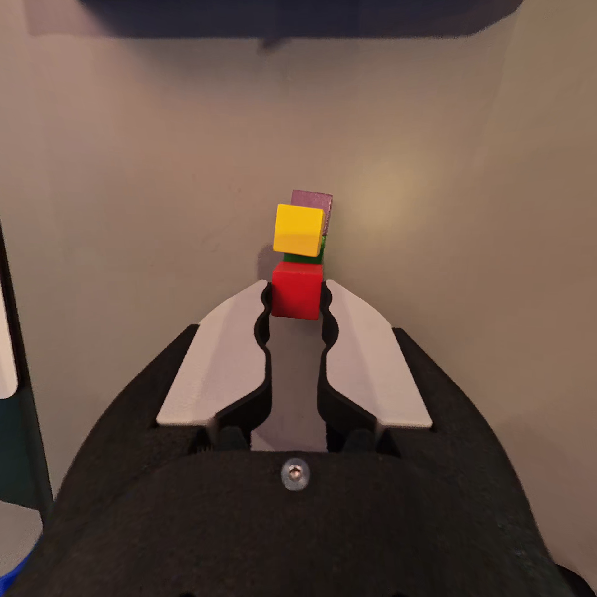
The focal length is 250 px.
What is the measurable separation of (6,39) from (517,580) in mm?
361

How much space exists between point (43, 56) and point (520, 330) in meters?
0.393

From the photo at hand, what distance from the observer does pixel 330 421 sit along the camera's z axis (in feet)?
0.246

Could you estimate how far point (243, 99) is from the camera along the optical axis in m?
0.168

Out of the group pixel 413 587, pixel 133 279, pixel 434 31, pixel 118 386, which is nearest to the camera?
pixel 413 587

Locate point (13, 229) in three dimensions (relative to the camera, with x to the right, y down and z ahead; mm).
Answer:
(-246, -60, 216)

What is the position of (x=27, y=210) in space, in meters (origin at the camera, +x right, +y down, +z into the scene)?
(-0.227, -0.074, 0.210)

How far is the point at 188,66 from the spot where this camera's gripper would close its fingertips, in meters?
0.166

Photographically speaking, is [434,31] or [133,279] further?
[133,279]

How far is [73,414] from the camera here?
0.858 ft

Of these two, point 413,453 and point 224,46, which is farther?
point 224,46

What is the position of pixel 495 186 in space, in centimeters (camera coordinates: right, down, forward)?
(12.6, -7.2, 16.0)

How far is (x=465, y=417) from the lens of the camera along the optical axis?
0.065 m

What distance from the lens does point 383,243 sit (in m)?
0.178

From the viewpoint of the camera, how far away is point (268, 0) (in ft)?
0.502

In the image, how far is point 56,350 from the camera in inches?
9.57

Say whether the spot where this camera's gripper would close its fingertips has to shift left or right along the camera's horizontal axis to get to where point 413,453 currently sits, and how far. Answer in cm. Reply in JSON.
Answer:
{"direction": "right", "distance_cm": 2.7}

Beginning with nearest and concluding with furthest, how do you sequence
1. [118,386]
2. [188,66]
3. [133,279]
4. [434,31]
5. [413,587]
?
[413,587] → [434,31] → [188,66] → [133,279] → [118,386]

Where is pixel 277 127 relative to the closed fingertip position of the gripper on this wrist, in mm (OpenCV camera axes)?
(-13, -108, 25)

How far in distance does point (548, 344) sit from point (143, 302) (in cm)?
31.7

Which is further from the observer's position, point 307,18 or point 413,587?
point 307,18

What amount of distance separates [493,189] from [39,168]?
1.101 feet

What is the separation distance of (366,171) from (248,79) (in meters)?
0.098

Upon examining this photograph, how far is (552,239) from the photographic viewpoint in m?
0.163

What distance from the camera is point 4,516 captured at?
0.324m

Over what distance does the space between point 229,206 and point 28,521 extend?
47.6cm

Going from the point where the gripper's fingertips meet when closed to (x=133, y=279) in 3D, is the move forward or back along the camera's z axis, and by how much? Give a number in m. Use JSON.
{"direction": "forward", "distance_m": 0.069}
